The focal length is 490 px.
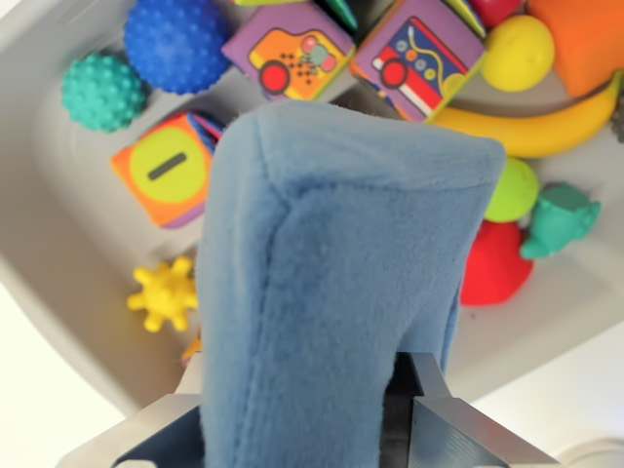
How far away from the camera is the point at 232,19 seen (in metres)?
0.45

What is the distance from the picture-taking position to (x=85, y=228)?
507 mm

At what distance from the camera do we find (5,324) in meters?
0.55

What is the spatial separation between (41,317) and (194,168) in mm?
186

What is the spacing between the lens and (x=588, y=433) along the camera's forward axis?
0.58 m

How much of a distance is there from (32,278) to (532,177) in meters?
0.45

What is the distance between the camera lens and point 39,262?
445 mm

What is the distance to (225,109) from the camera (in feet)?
1.57

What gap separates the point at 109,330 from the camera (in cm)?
47.4

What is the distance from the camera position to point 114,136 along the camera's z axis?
19.37 inches

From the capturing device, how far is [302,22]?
14.93 inches

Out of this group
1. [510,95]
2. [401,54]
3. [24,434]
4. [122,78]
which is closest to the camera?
[401,54]

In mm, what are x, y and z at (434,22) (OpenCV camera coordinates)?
(88, -164, 384)

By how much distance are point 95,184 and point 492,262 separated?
0.40m

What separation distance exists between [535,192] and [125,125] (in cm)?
38.0

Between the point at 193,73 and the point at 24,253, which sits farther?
the point at 24,253

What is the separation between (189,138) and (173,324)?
8.69 inches

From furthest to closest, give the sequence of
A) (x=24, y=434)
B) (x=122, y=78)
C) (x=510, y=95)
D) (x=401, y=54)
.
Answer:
(x=24, y=434) > (x=510, y=95) > (x=122, y=78) > (x=401, y=54)

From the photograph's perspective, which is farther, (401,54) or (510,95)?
(510,95)

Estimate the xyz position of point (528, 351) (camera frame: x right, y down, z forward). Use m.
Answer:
(0.206, 0.115, 0.491)

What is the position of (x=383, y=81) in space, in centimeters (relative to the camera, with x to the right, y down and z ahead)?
(5.0, -12.3, 39.4)

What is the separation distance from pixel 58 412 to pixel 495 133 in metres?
0.57

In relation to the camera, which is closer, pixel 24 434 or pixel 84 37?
pixel 84 37
